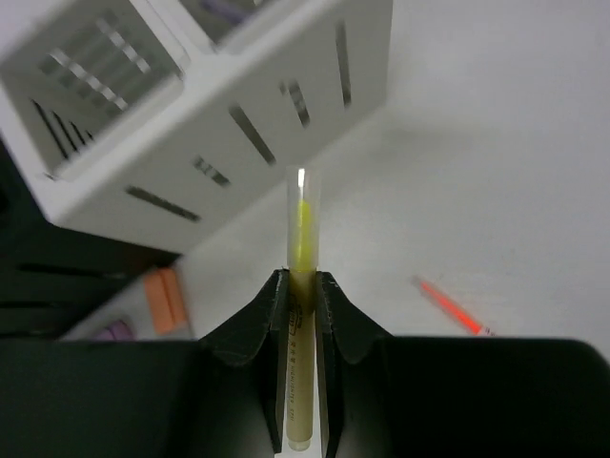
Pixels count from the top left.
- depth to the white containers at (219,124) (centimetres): 18
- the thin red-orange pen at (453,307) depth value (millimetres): 234
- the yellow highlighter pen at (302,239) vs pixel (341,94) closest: yellow highlighter pen at (302,239)
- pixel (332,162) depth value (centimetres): 27
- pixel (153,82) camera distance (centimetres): 25
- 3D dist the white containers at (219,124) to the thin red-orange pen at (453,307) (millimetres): 176
